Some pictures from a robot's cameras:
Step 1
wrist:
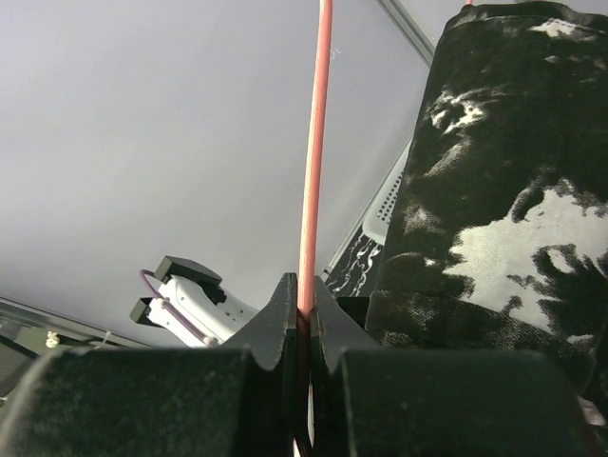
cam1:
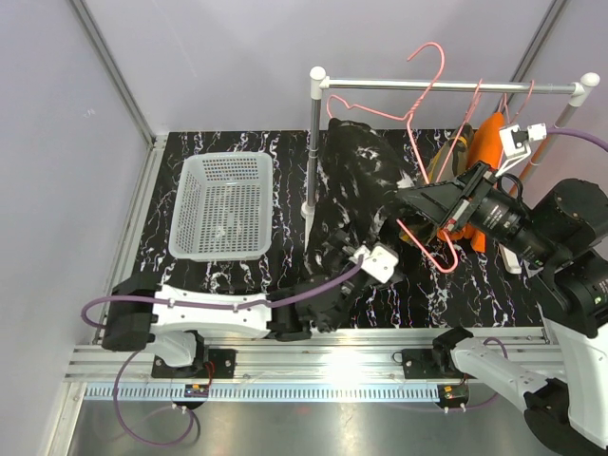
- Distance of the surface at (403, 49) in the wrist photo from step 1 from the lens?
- The camera is 0.974 m from the surface at (403, 49) in the wrist photo from step 1.
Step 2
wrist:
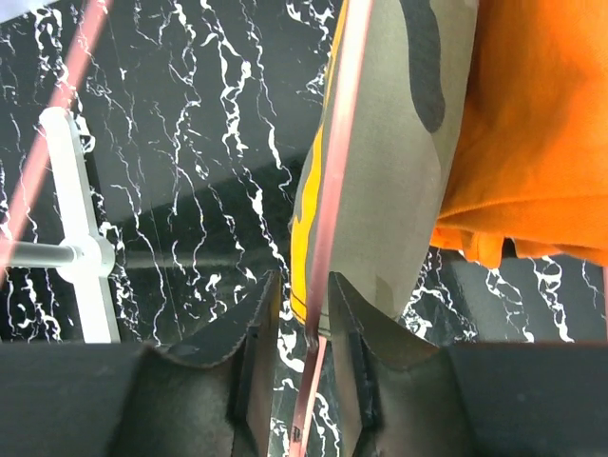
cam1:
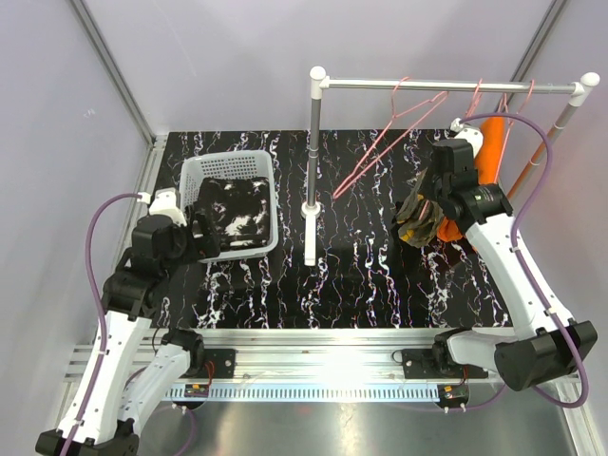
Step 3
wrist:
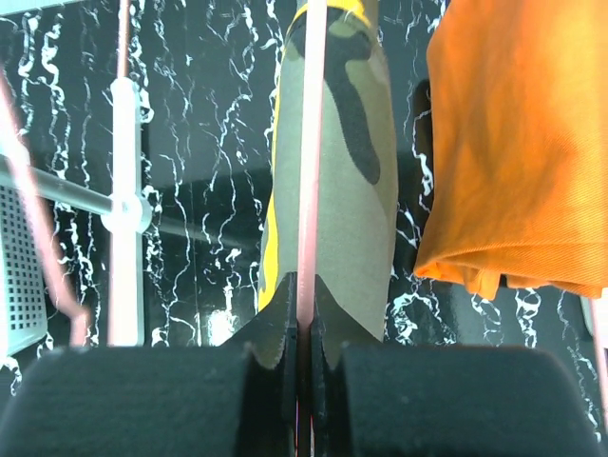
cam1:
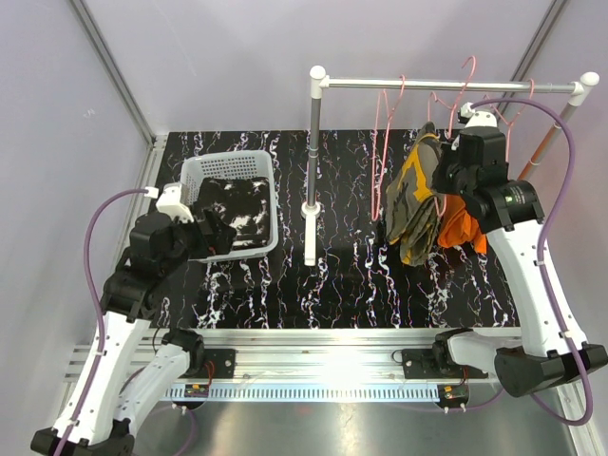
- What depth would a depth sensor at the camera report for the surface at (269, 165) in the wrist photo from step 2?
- Roughly 0.426 m.
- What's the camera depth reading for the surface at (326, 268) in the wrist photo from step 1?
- 1.003 m, roughly.
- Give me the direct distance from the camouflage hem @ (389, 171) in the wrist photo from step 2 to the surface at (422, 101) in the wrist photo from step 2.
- I get 0.036 m.
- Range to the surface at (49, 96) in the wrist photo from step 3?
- Around 0.545 m.
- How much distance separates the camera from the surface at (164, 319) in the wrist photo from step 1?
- 0.458 m, roughly.
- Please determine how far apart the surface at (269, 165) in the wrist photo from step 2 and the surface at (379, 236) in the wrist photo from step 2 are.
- Around 0.281 m, point to point.
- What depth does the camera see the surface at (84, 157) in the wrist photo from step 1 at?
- 0.695 m or so.
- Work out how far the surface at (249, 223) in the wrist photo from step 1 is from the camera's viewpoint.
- Approximately 0.917 m.
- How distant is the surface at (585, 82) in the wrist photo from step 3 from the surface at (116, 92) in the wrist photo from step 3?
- Approximately 0.523 m.
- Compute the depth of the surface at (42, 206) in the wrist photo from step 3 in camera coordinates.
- Its depth is about 0.521 m.
